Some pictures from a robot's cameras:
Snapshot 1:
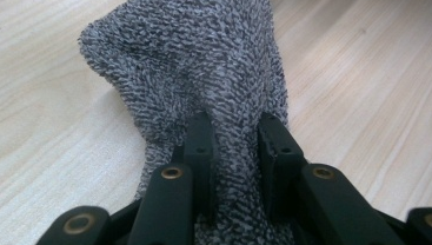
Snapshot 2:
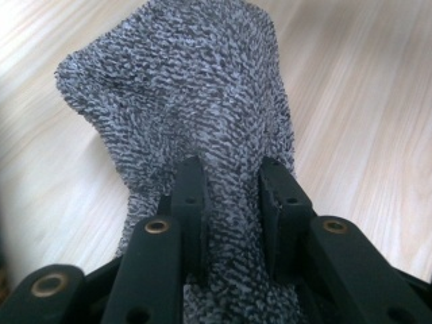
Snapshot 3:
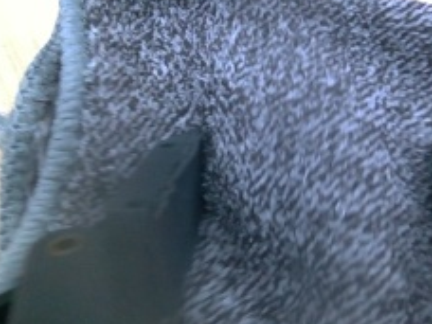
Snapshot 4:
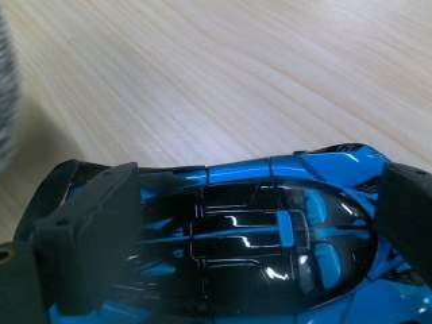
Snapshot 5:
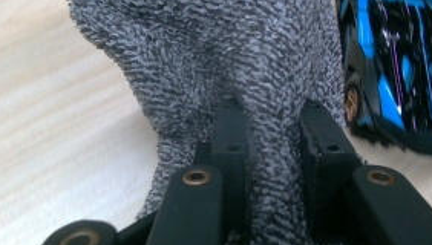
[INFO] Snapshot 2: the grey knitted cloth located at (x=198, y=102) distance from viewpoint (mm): 92
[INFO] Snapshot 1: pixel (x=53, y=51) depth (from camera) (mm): 146
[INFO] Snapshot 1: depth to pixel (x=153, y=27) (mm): 92
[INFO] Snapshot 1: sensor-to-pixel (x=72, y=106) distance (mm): 139
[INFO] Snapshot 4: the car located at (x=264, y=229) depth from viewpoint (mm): 90
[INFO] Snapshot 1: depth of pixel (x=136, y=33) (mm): 94
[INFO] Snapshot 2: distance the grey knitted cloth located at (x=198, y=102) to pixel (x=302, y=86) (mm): 118
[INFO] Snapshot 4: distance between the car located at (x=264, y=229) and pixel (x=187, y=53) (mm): 128
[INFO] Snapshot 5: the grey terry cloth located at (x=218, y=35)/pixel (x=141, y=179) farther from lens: pixel (x=141, y=179)
